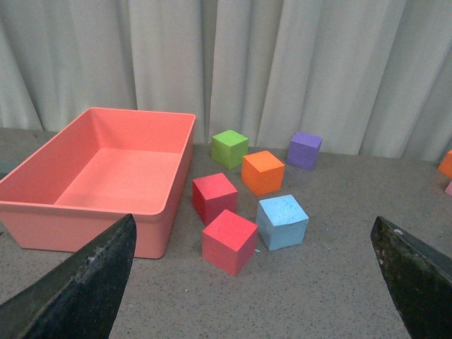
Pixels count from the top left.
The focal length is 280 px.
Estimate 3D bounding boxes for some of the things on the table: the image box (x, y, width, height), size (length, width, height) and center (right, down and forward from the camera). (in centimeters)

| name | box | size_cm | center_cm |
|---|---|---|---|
| pink cube | [202, 210, 56, 66] | [6.4, 5.8, 6.0] | [0.6, 11.3, 41.6] |

